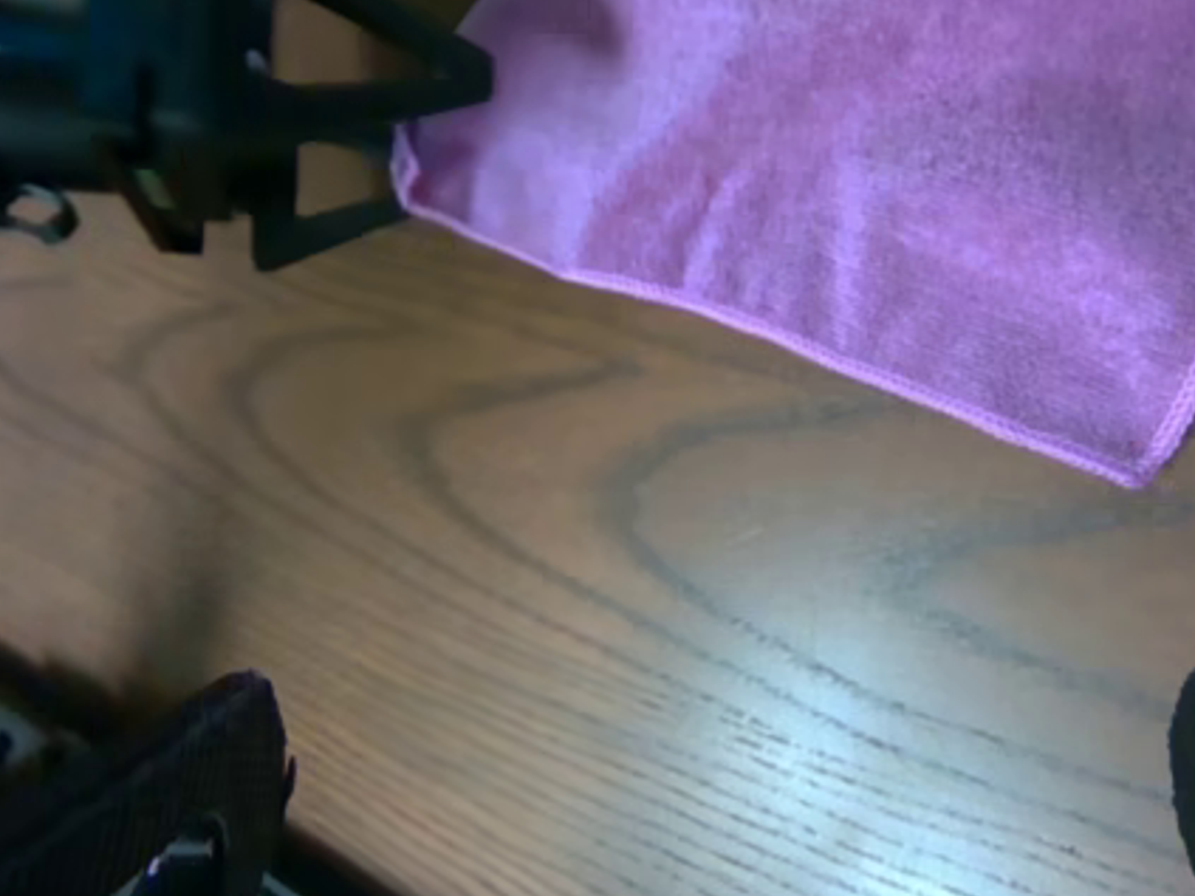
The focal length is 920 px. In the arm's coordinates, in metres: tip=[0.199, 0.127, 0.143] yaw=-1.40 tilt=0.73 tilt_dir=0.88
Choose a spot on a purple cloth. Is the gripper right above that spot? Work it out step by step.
Purple cloth: at (933, 134)
Going straight down, the gripper lands at: (1029, 602)
Offset right in the image ≈ -0.020 m
Offset up in the image ≈ 0.124 m
Image right, in the arm's axes = (cos(yaw), sin(yaw)) = (cos(-1.40), sin(-1.40)) = (0.170, -0.985)
Image up, in the arm's axes = (-sin(yaw), cos(yaw)) = (0.985, 0.170)
Move = offset right × image right + offset up × image up = -0.020 × (0.170, -0.985) + 0.124 × (0.985, 0.170) = (0.119, 0.041) m
Target = tip + move = (0.199, 0.127) + (0.119, 0.041) = (0.318, 0.168) m
Length of the move = √(0.119² + 0.041²) = 0.126 m
Lined up (within 0.02 m)? 0.126 ≥ 0.02, so no
